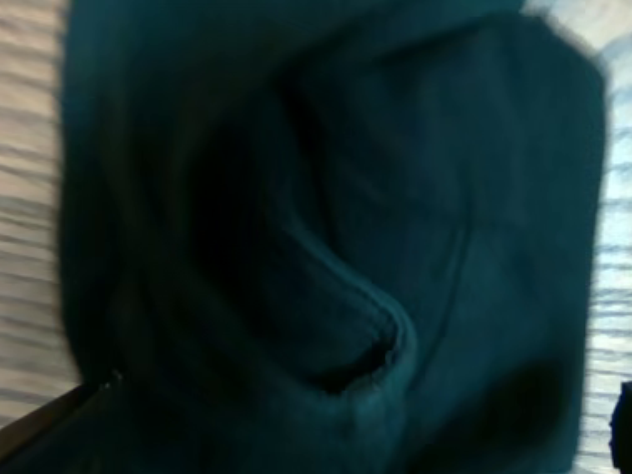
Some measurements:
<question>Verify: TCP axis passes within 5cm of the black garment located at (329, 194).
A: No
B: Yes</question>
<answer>B: Yes</answer>
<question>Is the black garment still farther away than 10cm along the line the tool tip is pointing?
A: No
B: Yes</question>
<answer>A: No</answer>
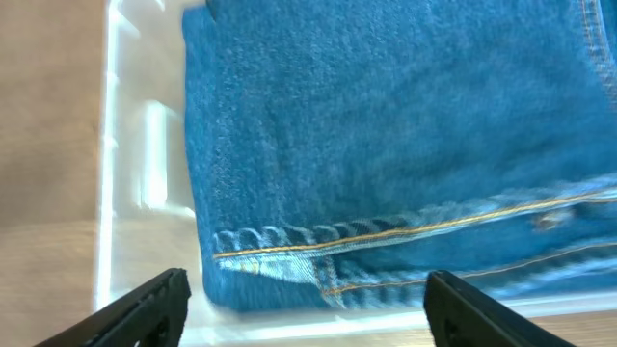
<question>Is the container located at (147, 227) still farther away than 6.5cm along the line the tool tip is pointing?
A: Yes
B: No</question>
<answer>A: Yes</answer>
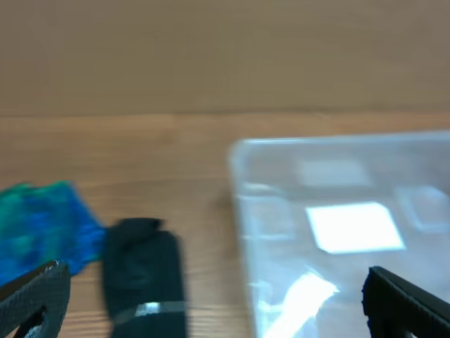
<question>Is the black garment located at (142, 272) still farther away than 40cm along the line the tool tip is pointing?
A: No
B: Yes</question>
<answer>A: No</answer>
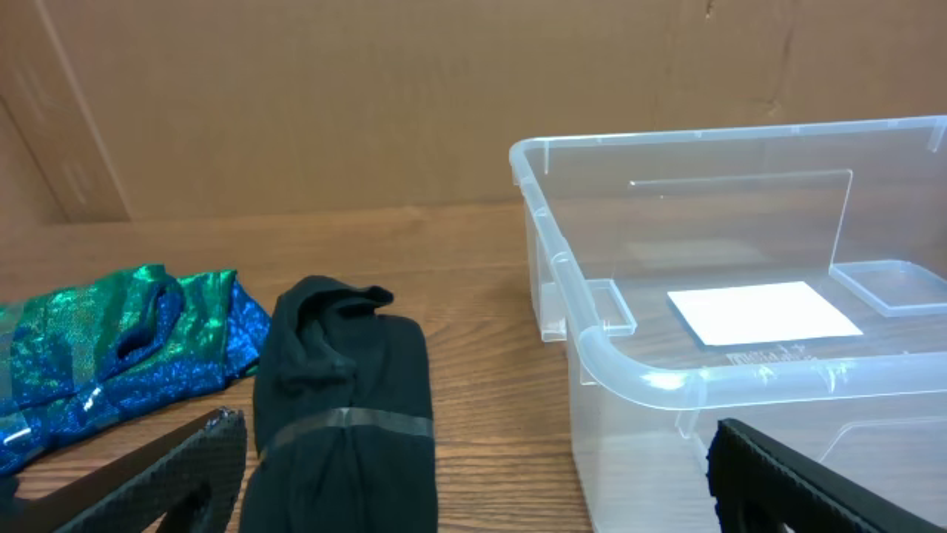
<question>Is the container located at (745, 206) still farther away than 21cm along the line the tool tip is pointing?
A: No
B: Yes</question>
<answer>B: Yes</answer>
